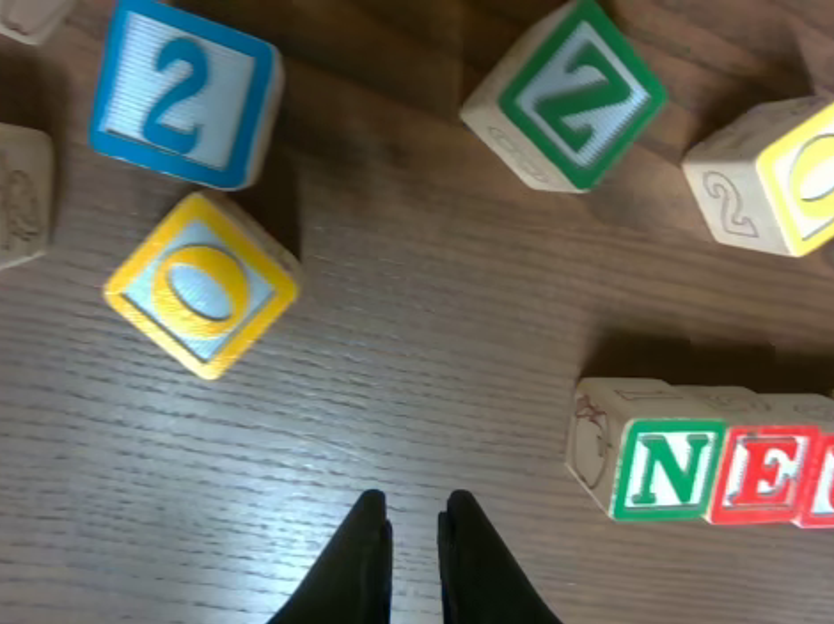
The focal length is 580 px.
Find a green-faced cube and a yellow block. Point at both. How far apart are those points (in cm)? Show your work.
Green-faced cube: pixel (645, 433), depth ≈ 14.8 cm
Yellow block: pixel (206, 245), depth ≈ 11.8 cm
Difference across the image ≈ 11.2 cm
Depth difference = 14.8 - 11.8 = 3.0 cm
Straight-line distance = √(difference across the image² + depth difference²) = √(11.2² + 3.0²) = 11.6 cm
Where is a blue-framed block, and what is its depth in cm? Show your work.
Location: (219, 98)
Edge pixels: (101, 69), (272, 121)
Size in pixels = √((272 - 101)² + (121 - 69)²) = 179 px
True size ≈ 3.2 cm
Depth = focal length × true size / size in pixels = 580 × 3.2 / 179 = 10.4 cm
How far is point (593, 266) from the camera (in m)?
0.167
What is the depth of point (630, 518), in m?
0.155
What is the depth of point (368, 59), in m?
0.142
